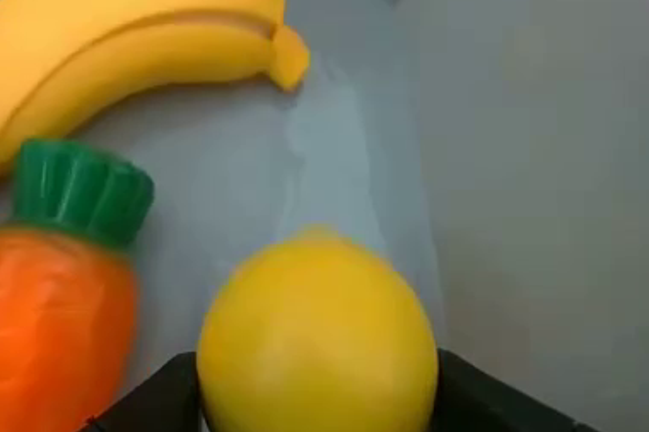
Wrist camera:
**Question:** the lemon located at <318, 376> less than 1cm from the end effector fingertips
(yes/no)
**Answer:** No

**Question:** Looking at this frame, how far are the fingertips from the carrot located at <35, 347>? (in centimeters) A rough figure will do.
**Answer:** 5cm

